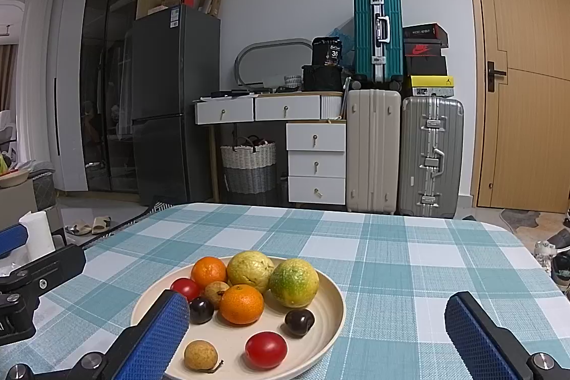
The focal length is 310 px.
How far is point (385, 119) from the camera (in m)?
1.88
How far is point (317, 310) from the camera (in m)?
0.30
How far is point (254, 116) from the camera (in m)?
1.94
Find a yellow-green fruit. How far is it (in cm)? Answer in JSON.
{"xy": [250, 267], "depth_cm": 31.0}
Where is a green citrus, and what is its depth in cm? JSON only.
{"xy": [294, 283], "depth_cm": 29.0}
